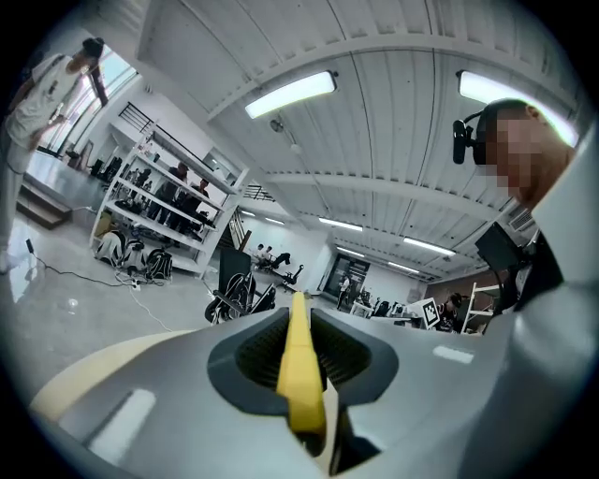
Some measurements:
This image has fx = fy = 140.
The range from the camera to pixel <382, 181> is 205 centimeters.
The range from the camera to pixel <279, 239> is 585 centimeters.
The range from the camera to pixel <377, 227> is 366 centimeters.
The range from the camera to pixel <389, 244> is 422 centimeters.
